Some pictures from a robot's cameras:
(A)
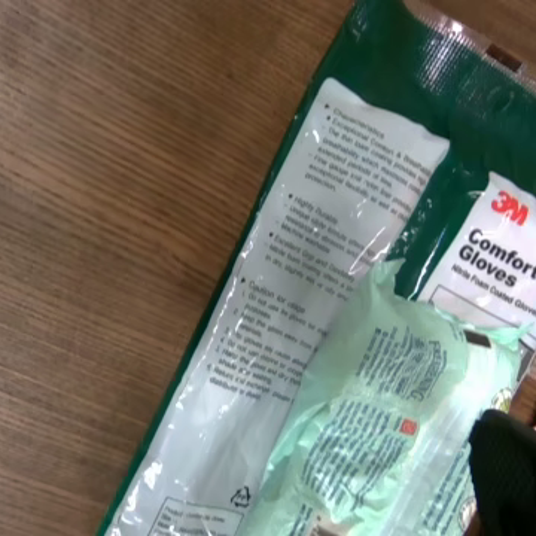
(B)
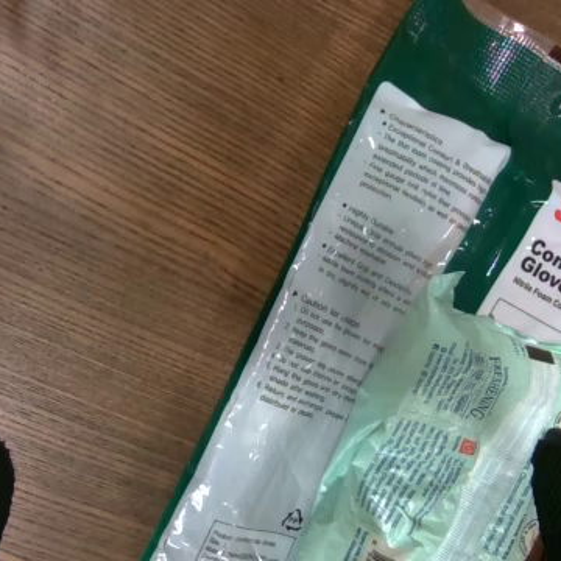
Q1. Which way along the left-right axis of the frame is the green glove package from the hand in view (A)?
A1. right

